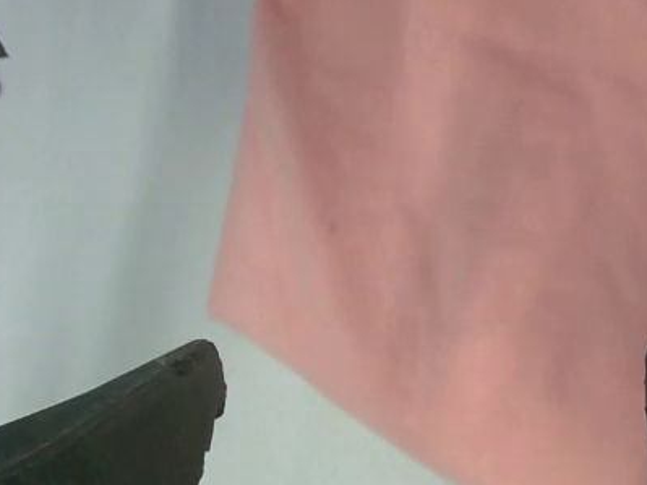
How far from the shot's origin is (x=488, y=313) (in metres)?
0.245

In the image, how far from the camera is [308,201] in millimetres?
303

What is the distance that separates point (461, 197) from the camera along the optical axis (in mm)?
253

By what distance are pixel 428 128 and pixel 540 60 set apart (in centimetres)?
5.0

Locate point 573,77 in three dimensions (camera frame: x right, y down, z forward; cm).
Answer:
(8.3, -5.5, 22.3)

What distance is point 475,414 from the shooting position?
0.249m

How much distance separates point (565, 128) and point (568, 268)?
4.7 cm

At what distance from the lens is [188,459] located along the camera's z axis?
0.448ft

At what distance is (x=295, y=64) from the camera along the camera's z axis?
0.996 ft

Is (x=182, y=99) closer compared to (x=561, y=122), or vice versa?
(x=561, y=122)

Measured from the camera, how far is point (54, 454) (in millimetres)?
96

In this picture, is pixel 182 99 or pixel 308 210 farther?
pixel 182 99

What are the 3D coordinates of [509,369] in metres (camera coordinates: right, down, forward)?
(0.067, 0.045, 0.240)

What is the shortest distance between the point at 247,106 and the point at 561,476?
0.203 m

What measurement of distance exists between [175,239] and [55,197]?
110 mm

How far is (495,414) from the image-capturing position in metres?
0.244

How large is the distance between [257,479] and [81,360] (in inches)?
5.80

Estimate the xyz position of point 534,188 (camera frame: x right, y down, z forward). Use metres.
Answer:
(0.073, -0.019, 0.233)

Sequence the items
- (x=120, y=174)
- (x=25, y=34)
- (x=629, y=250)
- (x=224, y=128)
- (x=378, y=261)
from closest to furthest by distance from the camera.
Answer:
1. (x=629, y=250)
2. (x=378, y=261)
3. (x=224, y=128)
4. (x=120, y=174)
5. (x=25, y=34)

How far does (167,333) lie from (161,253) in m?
0.040

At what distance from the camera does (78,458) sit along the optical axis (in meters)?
0.100

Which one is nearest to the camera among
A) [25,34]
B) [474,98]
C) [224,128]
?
[474,98]

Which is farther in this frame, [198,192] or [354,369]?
[198,192]
